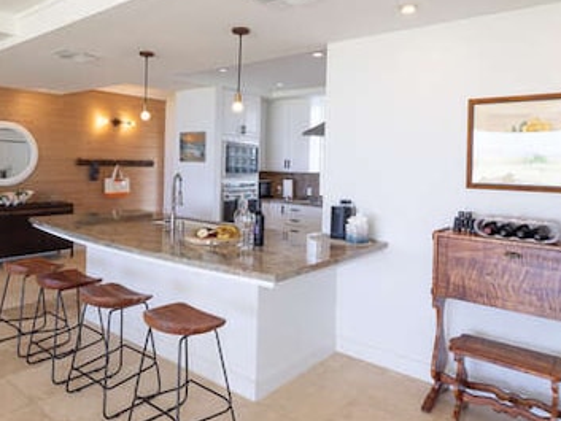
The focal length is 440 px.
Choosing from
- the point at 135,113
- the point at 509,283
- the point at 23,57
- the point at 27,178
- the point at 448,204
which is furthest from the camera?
the point at 135,113

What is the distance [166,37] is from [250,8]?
964 millimetres

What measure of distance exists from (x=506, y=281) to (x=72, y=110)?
627 centimetres

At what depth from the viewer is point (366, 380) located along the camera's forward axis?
3.28 meters

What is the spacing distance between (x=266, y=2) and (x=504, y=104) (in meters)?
1.64

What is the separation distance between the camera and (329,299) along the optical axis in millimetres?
3586

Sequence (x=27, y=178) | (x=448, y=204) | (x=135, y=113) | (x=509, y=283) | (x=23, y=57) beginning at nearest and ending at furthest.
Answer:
(x=509, y=283), (x=448, y=204), (x=23, y=57), (x=27, y=178), (x=135, y=113)

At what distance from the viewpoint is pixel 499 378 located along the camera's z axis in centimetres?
308

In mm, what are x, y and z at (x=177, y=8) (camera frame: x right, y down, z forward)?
(-667, -1297, 2664)

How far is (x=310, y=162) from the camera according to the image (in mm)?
6804

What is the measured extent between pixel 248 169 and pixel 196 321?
15.1ft

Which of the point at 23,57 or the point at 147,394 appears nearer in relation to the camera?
the point at 147,394

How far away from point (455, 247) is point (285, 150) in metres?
4.48

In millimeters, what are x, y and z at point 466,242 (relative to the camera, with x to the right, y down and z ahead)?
(1095, 173, 2786)

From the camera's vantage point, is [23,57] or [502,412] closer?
[502,412]

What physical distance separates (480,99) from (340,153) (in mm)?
1078

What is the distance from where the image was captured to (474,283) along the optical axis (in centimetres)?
278

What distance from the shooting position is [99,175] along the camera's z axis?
7.02 metres

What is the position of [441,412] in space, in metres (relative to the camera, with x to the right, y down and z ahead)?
(0.96, 1.22, 2.95)

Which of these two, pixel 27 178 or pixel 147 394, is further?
pixel 27 178

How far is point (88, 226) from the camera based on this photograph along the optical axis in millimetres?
3584

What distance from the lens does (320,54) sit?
4.40 metres

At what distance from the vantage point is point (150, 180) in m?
7.79
